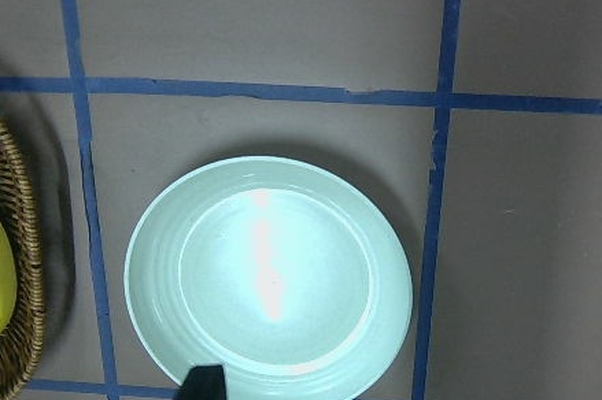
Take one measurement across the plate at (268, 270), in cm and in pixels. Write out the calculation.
Physical size ≈ 19.4 cm
Opposite edges: (142, 218), (397, 352)
Size in the image = √((397 - 142)² + (352 - 218)²) = 288 px
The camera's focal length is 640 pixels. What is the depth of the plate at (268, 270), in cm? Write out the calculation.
Depth = focal length · physical size / size in the image = 640 · 19.4 / 288 = 43.1 cm
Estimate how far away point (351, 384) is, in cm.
46.1
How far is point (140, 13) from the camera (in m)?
0.402
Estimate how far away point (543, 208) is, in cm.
43.3
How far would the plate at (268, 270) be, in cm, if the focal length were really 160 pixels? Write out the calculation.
Depth = focal length · physical size / size in the image = 160 · 19.4 / 288 = 10.8 cm
